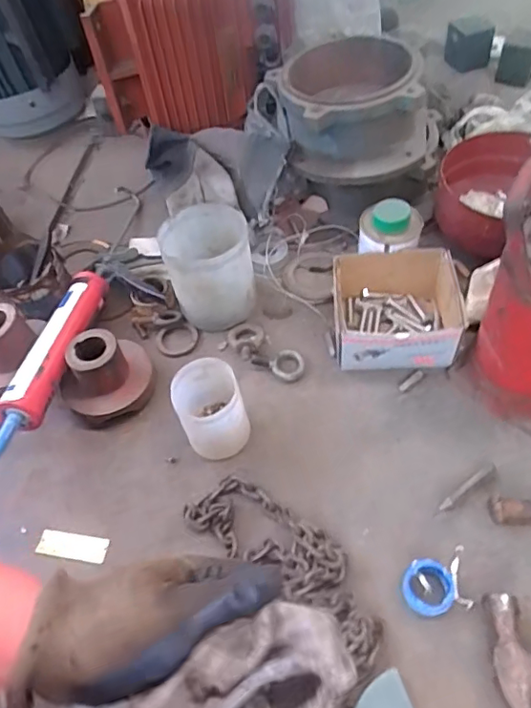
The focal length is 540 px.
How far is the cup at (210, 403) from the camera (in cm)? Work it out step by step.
Edge pixels: (192, 361), (228, 458)
Real size: about 12.2 cm
Apparent size = sqrt((228 - 192)^2 + (458 - 361)^2) = 103 px
Depth = focal length * real size / apparent size = 540 * 12.2 / 103 = 64.0 cm
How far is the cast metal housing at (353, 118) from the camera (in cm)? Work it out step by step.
Edge pixels: (277, 95), (427, 95)
Real size: about 22.4 cm
Apparent size = 427 - 277 = 150 px
Depth = focal length * real size / apparent size = 540 * 22.4 / 150 = 80.6 cm
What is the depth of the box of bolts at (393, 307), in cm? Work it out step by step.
Edge pixels: (333, 309), (465, 309)
Real size: about 17.0 cm
Apparent size = 465 - 333 = 132 px
Depth = focal length * real size / apparent size = 540 * 17.0 / 132 = 69.5 cm
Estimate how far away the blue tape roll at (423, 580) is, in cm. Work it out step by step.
Edge pixels: (428, 558), (428, 618)
Real size: about 5.8 cm
Apparent size = 618 - 558 = 60 px
Depth = focal length * real size / apparent size = 540 * 5.8 / 60 = 52.2 cm
